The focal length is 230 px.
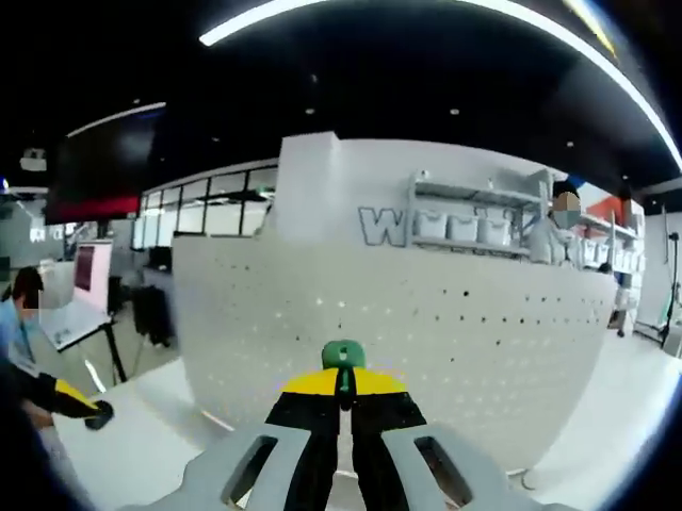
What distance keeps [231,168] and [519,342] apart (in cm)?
460.5

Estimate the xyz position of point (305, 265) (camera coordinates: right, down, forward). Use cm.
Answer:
(-4.4, 0.2, 25.0)

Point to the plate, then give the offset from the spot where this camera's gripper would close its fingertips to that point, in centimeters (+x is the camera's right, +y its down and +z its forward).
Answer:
(448, 341), offset (9.8, 2.7, 8.5)

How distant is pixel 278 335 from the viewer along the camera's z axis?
0.870ft

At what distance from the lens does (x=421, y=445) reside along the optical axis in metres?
0.049

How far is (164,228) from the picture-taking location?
12.746 feet

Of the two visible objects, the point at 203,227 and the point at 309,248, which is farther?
the point at 203,227

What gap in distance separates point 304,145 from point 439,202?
1819 millimetres

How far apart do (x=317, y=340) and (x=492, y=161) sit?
3060 mm

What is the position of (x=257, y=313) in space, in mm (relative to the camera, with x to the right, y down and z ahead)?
(-113, 64, 272)

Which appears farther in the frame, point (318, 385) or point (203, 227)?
point (203, 227)

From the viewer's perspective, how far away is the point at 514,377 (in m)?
0.190

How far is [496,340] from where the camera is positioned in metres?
0.197

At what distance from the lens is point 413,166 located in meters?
2.492

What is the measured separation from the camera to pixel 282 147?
264.1 cm

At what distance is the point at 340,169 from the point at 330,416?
9.608ft

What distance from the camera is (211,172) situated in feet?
12.489

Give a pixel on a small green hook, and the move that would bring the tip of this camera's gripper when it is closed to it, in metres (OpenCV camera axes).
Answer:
(343, 356), offset (-0.012, -0.005, -0.011)

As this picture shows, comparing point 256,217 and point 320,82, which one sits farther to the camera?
point 256,217
